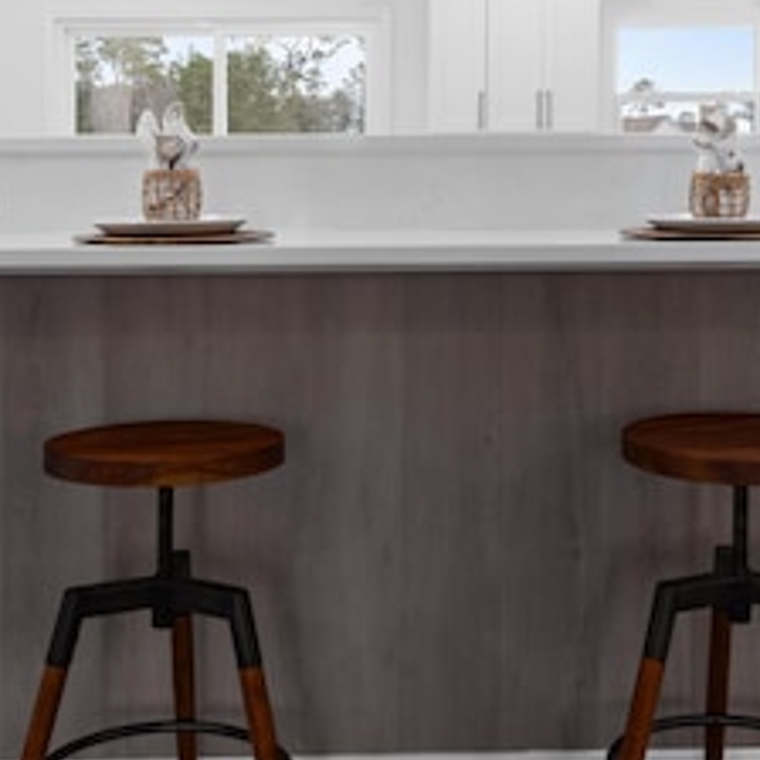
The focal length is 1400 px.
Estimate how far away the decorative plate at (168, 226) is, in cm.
203.5
